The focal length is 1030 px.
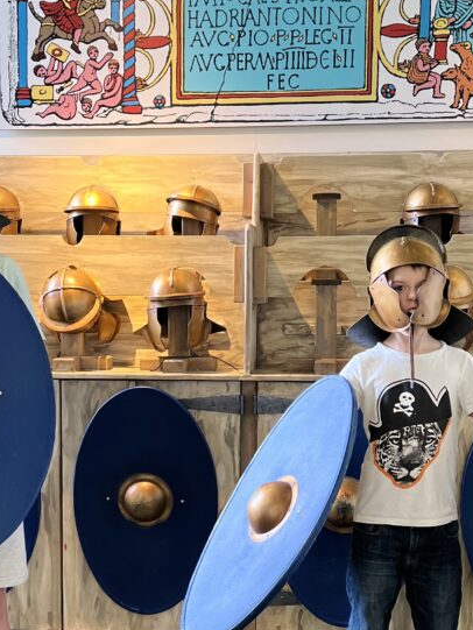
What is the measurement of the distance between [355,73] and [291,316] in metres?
0.97

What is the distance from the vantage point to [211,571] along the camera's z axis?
211 centimetres

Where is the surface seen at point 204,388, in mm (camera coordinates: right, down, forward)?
(-98, 224, 3114)

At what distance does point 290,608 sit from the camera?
3.09 metres

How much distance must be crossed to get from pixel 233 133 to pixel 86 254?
787mm

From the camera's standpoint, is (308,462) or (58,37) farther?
(58,37)

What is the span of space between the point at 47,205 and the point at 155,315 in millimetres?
797

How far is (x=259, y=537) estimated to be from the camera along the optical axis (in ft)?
6.63

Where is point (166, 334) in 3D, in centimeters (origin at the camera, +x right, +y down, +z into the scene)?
(-22, 6, 317)

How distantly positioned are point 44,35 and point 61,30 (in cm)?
7

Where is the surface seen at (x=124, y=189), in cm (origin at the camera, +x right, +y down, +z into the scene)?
(-40, -44, 367)

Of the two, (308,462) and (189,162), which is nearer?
(308,462)

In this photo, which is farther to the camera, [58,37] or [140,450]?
[58,37]

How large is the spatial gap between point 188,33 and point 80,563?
6.35 feet

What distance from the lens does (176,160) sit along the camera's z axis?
12.0ft

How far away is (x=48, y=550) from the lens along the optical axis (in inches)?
124

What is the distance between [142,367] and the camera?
10.7 feet

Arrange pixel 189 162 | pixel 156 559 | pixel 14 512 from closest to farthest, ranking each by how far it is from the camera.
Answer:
1. pixel 14 512
2. pixel 156 559
3. pixel 189 162

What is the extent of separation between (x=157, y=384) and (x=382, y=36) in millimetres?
1546

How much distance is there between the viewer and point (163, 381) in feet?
10.2

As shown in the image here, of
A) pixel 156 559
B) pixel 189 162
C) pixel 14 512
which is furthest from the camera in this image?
pixel 189 162

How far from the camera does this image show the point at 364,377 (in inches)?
91.5

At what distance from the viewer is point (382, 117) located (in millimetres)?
3724
